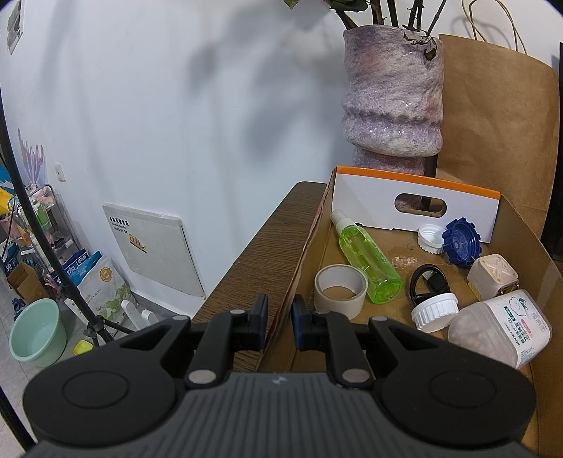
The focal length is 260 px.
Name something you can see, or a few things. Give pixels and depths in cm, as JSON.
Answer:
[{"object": "mottled purple vase", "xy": [392, 95], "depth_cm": 23.7}, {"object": "wooden table", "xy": [260, 254], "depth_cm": 27.3}, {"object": "tripod", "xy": [81, 305], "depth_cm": 47.9}, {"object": "white-lidded jar", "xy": [493, 326], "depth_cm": 12.9}, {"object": "white cap", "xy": [431, 238], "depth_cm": 27.4}, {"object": "green spray bottle", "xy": [366, 261], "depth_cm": 24.0}]

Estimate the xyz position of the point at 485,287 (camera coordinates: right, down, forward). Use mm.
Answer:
(200, 51, 197)

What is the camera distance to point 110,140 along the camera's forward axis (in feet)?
2.113

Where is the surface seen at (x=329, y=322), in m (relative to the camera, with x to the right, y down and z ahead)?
(0.017, 0.031, 0.089)

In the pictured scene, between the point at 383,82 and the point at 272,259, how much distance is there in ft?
0.738

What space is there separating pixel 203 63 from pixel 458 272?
0.549 meters

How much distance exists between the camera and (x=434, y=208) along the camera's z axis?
12.55 inches

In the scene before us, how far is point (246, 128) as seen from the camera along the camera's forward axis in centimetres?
47.6

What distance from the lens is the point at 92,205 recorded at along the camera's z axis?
2.940ft

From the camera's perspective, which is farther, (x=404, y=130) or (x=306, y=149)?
(x=306, y=149)

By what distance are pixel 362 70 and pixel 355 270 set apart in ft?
0.713

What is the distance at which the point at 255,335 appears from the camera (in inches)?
3.57

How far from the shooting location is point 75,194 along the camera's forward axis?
0.925 metres

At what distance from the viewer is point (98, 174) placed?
0.760m

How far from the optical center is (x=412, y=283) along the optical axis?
22.5cm

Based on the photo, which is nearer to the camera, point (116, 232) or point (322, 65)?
point (322, 65)

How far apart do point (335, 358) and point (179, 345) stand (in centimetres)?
4.9
